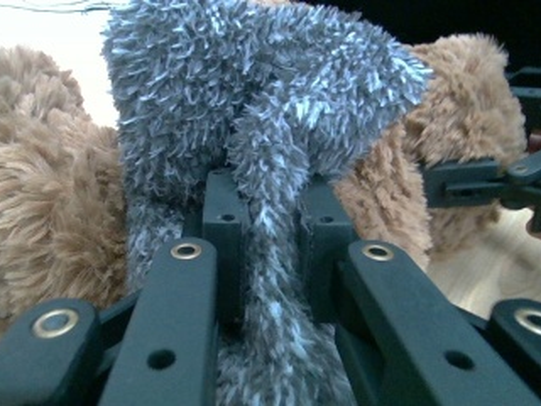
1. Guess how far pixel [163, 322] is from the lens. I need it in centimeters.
5.8 cm
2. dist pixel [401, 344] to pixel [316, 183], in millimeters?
52 mm
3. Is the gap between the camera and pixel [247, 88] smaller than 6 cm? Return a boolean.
false
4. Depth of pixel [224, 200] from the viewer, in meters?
0.091 m
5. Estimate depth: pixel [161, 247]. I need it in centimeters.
7.8 cm
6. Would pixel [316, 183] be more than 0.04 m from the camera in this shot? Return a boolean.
true
